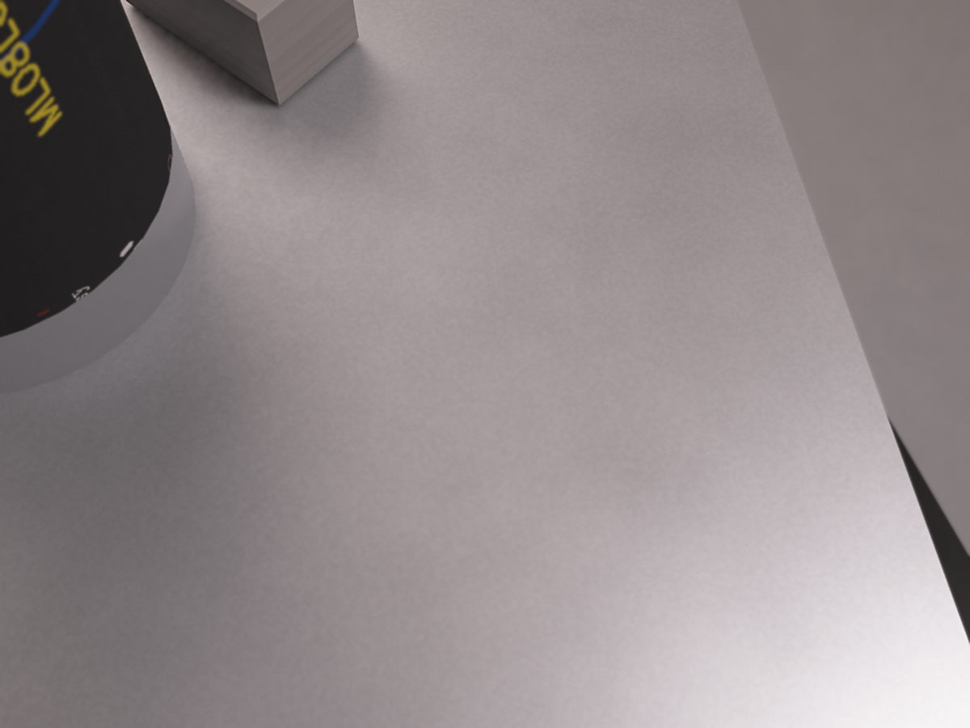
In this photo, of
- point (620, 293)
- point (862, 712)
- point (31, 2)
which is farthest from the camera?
point (620, 293)

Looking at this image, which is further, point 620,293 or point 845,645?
point 620,293

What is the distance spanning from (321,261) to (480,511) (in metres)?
0.050

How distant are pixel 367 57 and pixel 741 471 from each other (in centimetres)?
10.0

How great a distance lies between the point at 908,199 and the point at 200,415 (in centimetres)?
140.9

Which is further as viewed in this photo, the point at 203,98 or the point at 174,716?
the point at 203,98

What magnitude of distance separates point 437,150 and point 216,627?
87 mm

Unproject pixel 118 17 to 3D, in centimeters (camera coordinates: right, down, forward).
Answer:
(-4.9, -4.6, 14.2)

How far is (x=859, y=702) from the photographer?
0.461ft

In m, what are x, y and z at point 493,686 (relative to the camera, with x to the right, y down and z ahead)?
(0.001, 0.043, 0.142)

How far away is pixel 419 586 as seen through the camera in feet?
0.486

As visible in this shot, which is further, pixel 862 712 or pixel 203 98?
pixel 203 98

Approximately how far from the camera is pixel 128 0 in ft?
0.653

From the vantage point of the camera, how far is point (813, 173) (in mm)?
1434

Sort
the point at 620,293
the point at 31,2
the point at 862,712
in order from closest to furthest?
the point at 31,2 < the point at 862,712 < the point at 620,293

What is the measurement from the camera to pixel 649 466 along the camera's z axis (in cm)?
15.6

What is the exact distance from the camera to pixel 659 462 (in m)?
0.157

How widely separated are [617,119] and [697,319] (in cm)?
4.2

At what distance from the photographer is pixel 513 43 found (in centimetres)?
19.5

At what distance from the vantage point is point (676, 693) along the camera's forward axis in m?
0.141

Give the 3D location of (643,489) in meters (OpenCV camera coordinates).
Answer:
(0.023, 0.018, 0.155)

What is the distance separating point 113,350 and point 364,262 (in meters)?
0.042

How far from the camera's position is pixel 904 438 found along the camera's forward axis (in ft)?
4.110
